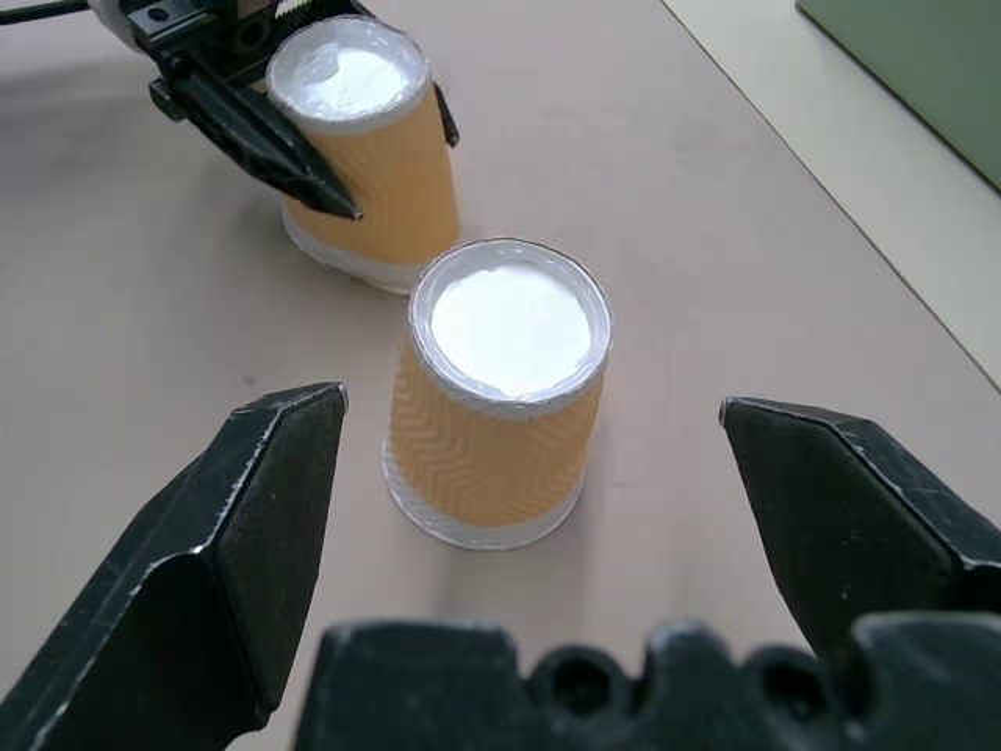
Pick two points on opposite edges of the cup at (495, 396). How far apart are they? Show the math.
Actual span ≈ 9.8 cm
Edge pixels: (465, 547), (526, 242)
Apparent span = √((526 − 465)² + (547 − 242)²) = 311 px
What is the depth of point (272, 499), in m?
0.069
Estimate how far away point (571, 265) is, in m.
0.177
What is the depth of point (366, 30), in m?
0.217
